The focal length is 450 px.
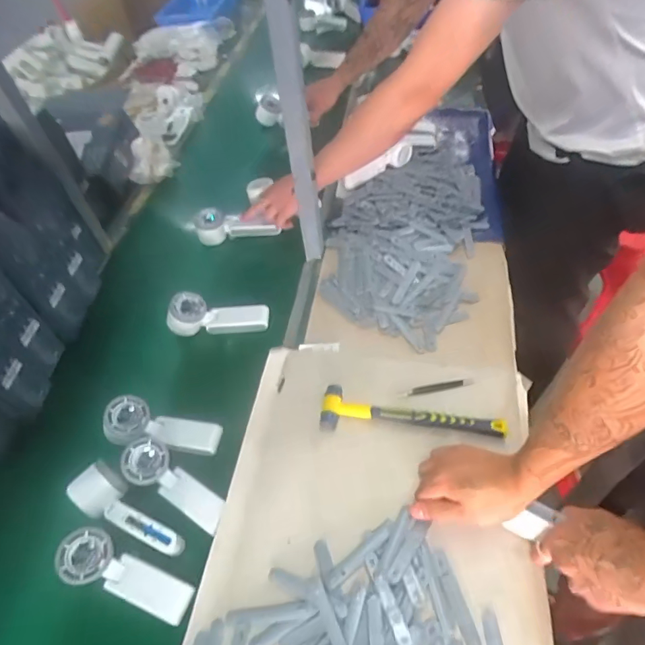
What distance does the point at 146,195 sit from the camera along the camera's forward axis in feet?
3.496

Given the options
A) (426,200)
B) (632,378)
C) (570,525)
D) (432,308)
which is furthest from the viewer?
(426,200)

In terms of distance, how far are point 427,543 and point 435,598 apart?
5.4 cm

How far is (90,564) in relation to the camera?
1.702ft

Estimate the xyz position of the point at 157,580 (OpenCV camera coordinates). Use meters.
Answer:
(-0.194, 0.303, 0.532)

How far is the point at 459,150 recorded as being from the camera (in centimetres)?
105.3

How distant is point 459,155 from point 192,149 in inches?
26.62

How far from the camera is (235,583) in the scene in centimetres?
52.3

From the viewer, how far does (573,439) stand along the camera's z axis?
1.359ft

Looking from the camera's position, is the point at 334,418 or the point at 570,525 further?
the point at 334,418

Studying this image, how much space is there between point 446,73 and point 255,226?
17.67 inches

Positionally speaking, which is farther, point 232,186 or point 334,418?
point 232,186

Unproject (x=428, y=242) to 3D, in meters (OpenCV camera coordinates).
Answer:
(0.192, -0.145, 0.822)

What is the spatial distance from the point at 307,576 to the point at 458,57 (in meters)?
0.684

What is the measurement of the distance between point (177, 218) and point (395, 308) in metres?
0.686

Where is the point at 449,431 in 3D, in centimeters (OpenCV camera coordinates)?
(16.9, 14.5, 60.3)

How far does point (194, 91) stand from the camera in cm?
137.3

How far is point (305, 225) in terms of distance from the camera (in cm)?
85.4

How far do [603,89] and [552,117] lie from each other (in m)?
0.106

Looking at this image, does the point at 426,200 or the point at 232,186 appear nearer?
the point at 426,200

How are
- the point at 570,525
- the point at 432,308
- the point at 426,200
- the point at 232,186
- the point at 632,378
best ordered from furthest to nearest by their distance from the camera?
the point at 232,186 > the point at 426,200 > the point at 432,308 > the point at 570,525 > the point at 632,378

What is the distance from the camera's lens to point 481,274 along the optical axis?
794mm

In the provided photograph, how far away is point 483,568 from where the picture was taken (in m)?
0.527
